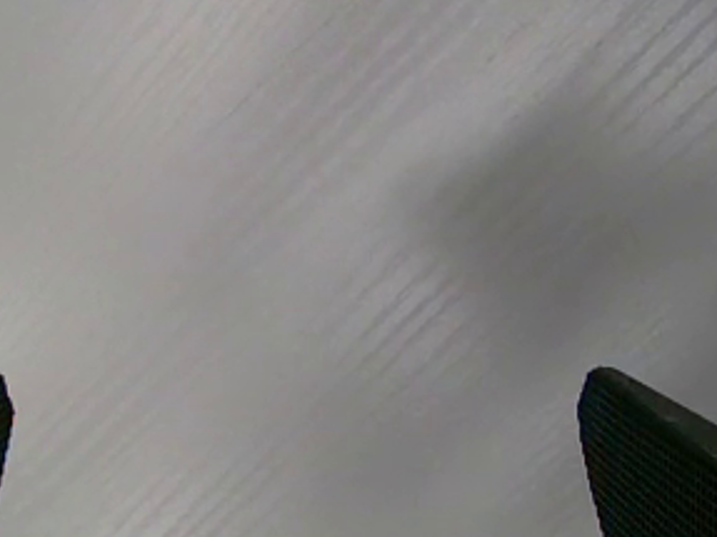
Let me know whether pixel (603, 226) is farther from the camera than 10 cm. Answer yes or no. Yes
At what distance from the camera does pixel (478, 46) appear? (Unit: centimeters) 20.4 cm from the camera.
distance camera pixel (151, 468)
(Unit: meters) Somewhere near 0.259 m.
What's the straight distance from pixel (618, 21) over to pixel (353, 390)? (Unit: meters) That's roughly 0.100 m.
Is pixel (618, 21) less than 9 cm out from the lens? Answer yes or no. No
